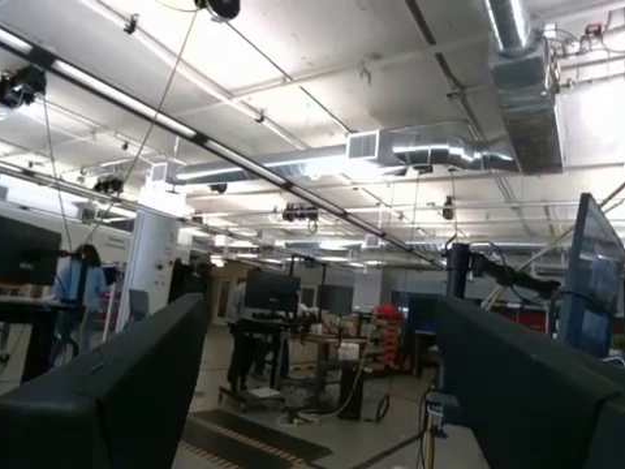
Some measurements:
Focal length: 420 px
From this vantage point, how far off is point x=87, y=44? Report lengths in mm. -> 2726 millimeters
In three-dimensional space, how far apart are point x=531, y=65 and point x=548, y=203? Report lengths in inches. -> 97.8 inches
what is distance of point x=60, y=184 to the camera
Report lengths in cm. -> 415.9 centimeters
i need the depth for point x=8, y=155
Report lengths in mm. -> 4015 millimeters
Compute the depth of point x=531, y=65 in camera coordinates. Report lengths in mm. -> 2288 millimeters
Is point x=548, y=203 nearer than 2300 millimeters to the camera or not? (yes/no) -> no
